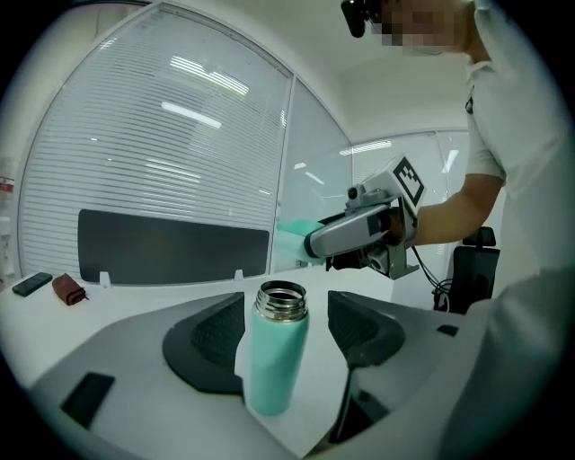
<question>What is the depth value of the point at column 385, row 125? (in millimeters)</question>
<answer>It's about 1277 millimeters away.</answer>
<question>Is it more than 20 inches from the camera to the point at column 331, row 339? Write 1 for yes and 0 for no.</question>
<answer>0</answer>
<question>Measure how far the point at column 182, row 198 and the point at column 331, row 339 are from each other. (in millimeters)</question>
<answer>About 681 millimeters, straight-line.</answer>
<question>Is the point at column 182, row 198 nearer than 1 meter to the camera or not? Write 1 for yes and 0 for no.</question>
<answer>1</answer>
